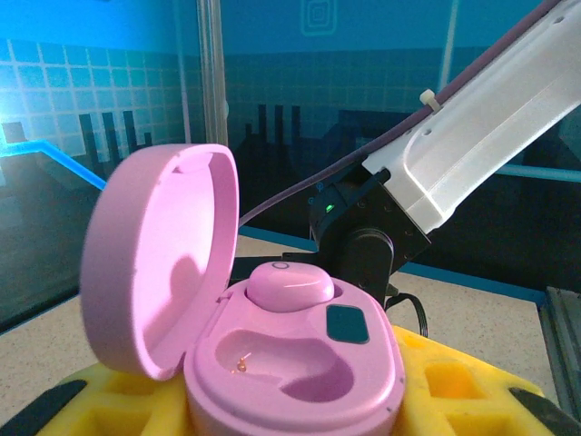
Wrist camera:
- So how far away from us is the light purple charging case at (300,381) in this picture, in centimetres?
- Around 6.8 cm.
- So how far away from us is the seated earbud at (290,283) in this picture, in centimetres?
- Around 8.9 cm.
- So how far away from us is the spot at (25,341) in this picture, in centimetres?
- Around 49.6 cm.
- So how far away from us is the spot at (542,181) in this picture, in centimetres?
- Around 59.0 cm.
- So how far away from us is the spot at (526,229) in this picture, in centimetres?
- Around 62.3 cm.
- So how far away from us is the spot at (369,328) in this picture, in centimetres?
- Around 7.8 cm.
